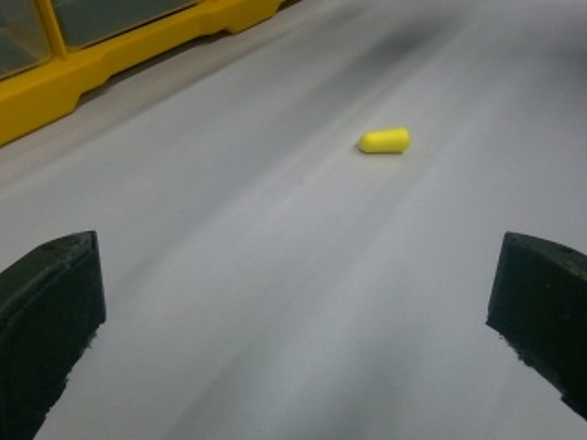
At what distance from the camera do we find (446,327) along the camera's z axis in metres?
0.155

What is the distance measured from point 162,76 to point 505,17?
0.302 meters

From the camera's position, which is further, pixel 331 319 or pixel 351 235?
pixel 351 235

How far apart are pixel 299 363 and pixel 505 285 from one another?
8.0 cm

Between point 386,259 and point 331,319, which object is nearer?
point 331,319

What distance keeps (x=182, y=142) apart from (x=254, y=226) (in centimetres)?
7.1

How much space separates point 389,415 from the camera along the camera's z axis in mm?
132

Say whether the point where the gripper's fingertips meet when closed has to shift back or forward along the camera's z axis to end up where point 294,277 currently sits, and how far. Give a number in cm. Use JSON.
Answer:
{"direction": "forward", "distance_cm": 4.9}

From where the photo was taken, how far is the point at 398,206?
197 mm

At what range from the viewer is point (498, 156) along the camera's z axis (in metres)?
0.229

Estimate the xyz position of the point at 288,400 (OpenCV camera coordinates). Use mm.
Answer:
(-2, 59, 131)

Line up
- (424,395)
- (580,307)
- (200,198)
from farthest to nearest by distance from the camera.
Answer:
(200,198)
(424,395)
(580,307)

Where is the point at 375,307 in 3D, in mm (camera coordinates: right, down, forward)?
(31, 34, 158)

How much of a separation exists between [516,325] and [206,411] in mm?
94

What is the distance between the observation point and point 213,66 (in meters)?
0.268

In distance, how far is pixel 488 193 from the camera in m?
0.209

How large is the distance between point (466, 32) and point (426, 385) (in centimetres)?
30.5

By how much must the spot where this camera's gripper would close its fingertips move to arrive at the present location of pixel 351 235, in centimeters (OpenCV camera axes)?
(2.5, -0.1, 6.7)

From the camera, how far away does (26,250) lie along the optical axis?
157mm

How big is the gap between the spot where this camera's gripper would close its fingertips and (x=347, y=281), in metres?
0.058

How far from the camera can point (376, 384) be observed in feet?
0.453

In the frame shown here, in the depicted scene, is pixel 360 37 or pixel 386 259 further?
pixel 360 37

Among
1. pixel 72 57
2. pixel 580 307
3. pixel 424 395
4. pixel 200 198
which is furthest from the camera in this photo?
pixel 72 57

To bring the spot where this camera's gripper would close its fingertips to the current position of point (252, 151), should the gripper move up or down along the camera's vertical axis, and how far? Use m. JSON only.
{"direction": "up", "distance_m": 0.044}

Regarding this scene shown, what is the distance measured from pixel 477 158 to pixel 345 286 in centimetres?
11.9

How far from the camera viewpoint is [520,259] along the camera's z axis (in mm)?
77

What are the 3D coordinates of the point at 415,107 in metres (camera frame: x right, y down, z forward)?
(0.076, -0.071, 0.256)
